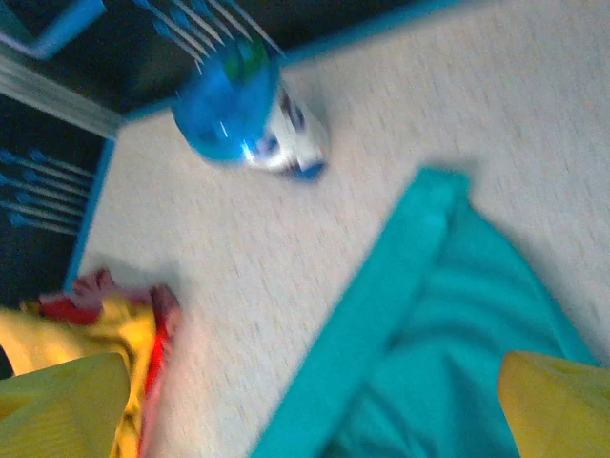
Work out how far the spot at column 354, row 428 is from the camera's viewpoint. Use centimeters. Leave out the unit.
24.7
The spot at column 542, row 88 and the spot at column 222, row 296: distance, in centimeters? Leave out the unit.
31.4
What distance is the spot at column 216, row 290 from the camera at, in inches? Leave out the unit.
15.0
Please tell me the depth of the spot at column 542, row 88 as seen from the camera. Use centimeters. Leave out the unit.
23.6
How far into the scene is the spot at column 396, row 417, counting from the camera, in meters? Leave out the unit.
0.233
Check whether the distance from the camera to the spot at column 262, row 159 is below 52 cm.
Yes.
